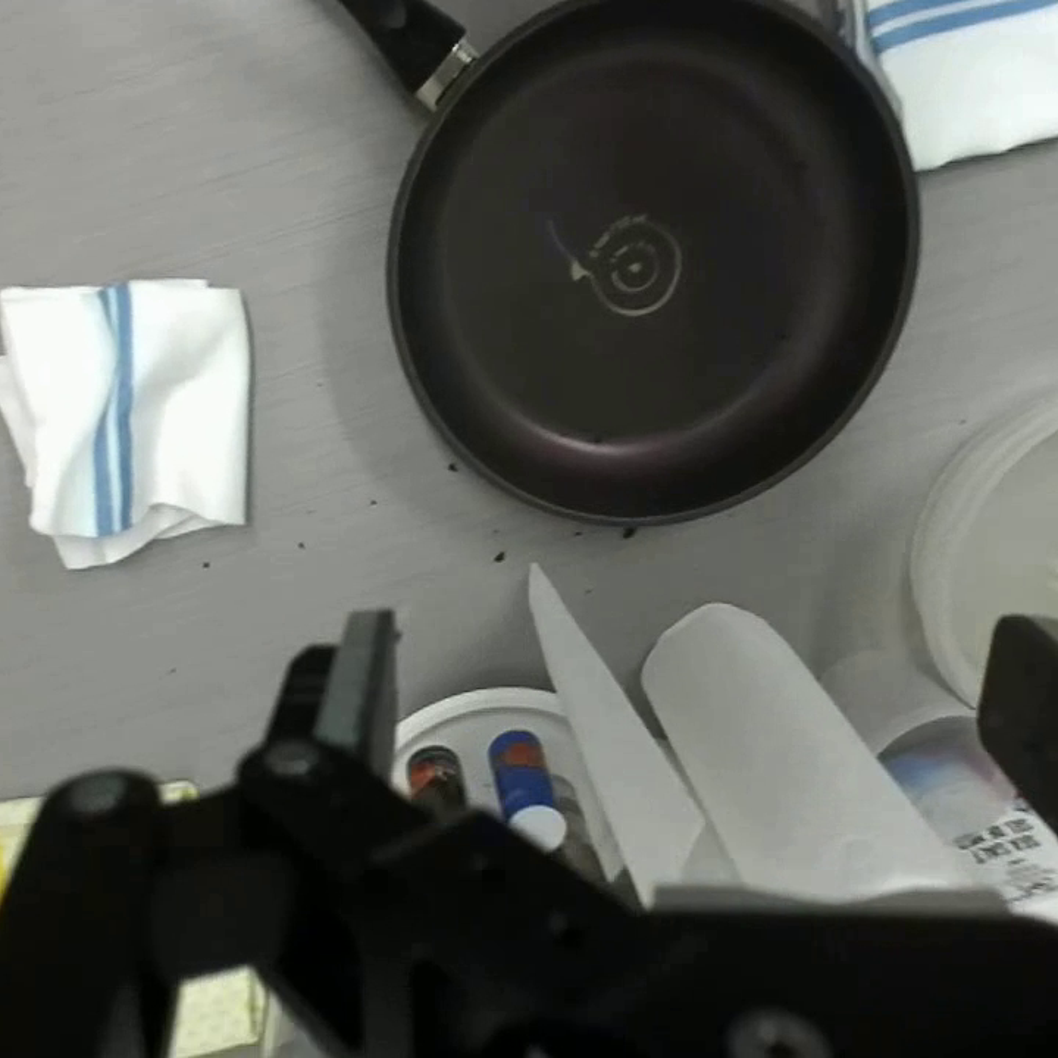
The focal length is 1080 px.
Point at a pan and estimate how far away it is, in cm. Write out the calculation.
Position in the image: (653, 263)
Endpoints: (388, 262), (916, 262)
Span in pixels = 916 - 388 = 528 px
True span ≈ 29.2 cm
Distance = focal length × true span / span in pixels = 1080 × 29.2 / 528 = 59.7 cm
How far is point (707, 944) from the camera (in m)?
0.084
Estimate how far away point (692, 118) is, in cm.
62.5
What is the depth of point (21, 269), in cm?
62.7
